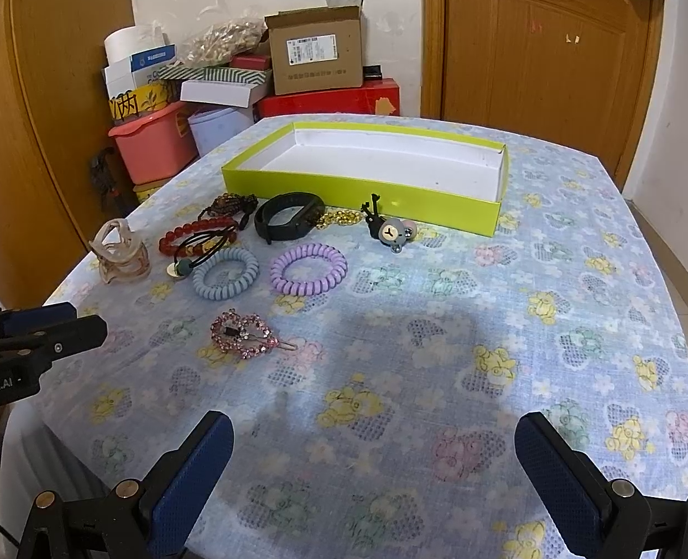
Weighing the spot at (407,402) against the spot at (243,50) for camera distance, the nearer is the spot at (407,402).
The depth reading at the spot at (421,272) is 9.2in.
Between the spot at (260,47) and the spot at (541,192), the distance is 33.2in.
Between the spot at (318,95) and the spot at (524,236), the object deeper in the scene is the spot at (318,95).
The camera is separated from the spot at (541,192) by 12.5in.
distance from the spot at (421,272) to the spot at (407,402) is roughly 3.9in
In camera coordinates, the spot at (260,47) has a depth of 30.2in.
